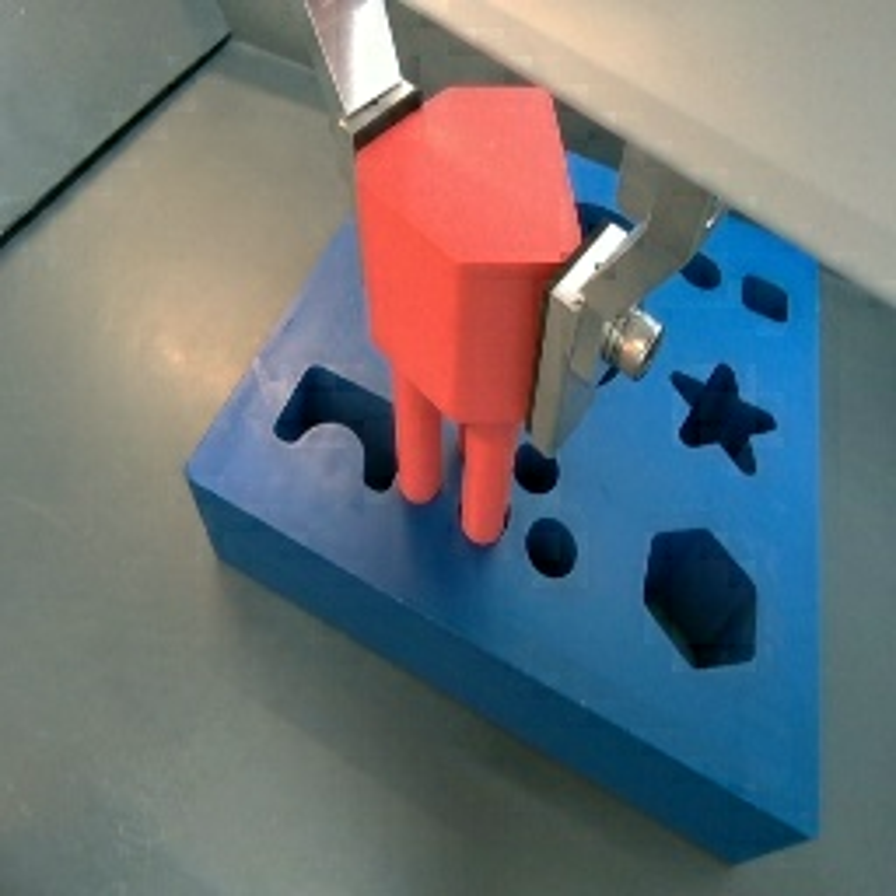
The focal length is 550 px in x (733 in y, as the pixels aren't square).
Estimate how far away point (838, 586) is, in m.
0.260
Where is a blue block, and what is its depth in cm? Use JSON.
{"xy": [673, 596], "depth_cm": 23.5}
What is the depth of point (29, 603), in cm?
22.7
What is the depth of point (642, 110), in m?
0.074
